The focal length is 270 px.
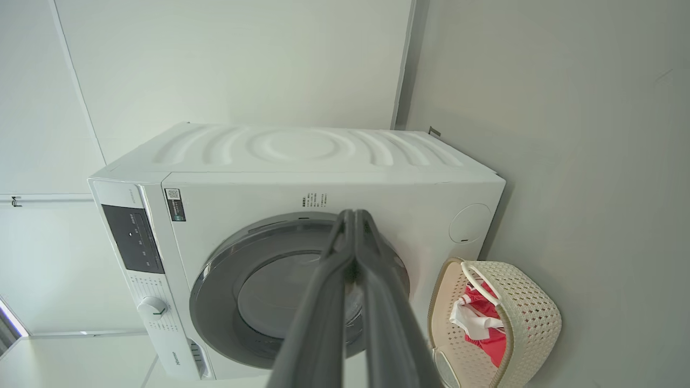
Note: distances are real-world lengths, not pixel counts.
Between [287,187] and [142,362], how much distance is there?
113.6cm

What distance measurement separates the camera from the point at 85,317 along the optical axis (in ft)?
3.481

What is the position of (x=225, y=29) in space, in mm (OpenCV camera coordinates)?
(-332, -464, 745)

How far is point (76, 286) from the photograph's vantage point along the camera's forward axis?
3.303 feet

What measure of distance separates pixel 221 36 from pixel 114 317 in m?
1.209

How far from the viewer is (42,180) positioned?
2.637 ft

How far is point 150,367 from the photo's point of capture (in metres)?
0.992

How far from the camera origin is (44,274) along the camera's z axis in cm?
93.6

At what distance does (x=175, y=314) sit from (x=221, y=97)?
0.615 m

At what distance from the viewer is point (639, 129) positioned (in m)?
0.290

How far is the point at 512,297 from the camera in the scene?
1.280 ft

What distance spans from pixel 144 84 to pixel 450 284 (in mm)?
979

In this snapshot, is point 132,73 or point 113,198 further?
point 132,73

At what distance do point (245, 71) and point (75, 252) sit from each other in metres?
0.925

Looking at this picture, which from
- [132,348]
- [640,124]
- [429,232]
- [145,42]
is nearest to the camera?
[640,124]

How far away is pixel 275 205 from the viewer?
0.411m

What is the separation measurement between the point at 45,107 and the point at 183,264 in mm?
757

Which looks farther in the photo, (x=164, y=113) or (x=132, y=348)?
(x=132, y=348)

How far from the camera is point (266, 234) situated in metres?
0.408

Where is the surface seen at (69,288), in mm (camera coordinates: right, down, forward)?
(-1078, 378, 1004)

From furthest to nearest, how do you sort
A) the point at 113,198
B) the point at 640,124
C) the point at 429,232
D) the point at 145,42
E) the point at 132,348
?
the point at 132,348 → the point at 145,42 → the point at 429,232 → the point at 113,198 → the point at 640,124

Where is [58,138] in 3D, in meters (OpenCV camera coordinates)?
(-0.885, -0.170, 0.792)

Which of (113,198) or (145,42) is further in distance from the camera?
(145,42)
